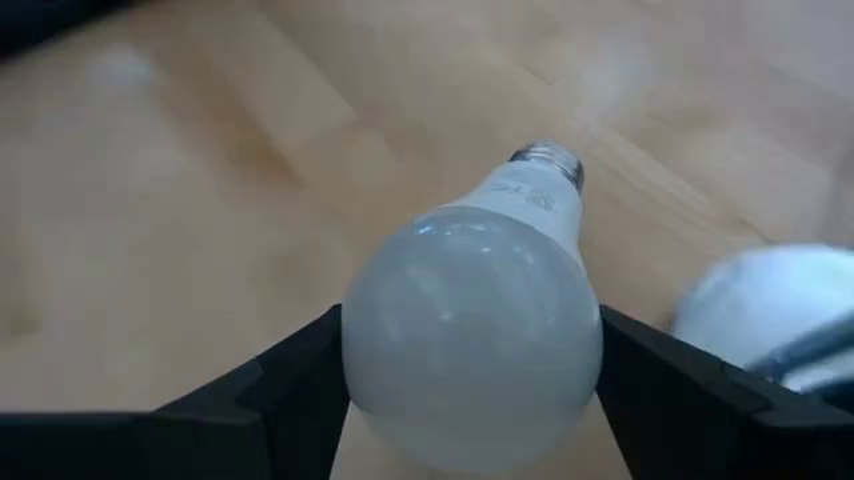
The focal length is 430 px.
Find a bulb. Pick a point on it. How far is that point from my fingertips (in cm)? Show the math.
Where the fingertips would meet: at (471, 315), depth ≈ 10.9 cm
Bulb: at (473, 328), depth ≈ 7.9 cm
Forward = object depth − fingertip depth = 7.9 − 10.9 = -3.0 cm
Right of the fingertips ≈ -0.3 cm
Down from the fingertips ≈ -0.3 cm
Straight-line distance = √(forward² + right² + down²) = √((-3.0)² + (-0.3)² + (-0.3)²) = 3.0 cm
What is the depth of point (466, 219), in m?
0.089
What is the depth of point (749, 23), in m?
0.226
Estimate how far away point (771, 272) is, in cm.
14.4
